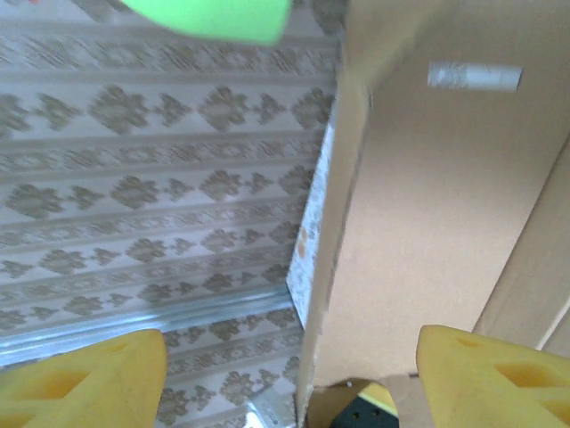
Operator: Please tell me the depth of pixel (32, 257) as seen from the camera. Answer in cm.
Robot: 56.7 centimeters
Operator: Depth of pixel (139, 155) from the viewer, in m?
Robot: 0.497 meters
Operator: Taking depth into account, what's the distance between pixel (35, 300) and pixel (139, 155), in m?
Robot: 0.381 meters
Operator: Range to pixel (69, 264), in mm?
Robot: 603 millimeters
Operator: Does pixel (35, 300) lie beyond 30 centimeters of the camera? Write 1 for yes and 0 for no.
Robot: 1
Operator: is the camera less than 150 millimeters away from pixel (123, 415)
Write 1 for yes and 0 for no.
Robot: 1
